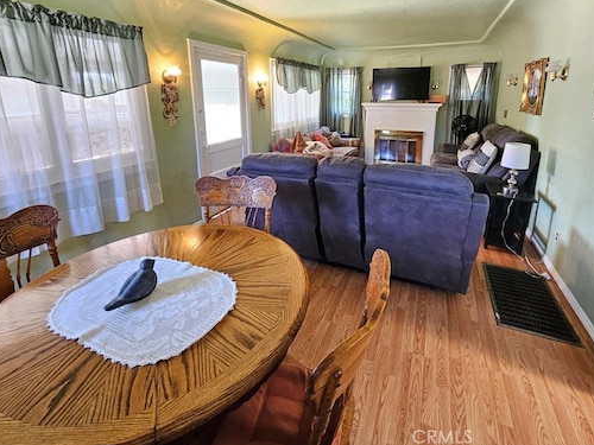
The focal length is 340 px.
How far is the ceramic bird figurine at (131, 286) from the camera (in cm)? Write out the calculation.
Edges: (152, 258), (109, 311)
Real size: about 22.7 cm
Apparent size = sqrt((152 - 109)^2 + (311 - 258)^2) = 68 px
Depth = focal length * real size / apparent size = 340 * 22.7 / 68 = 113.5 cm
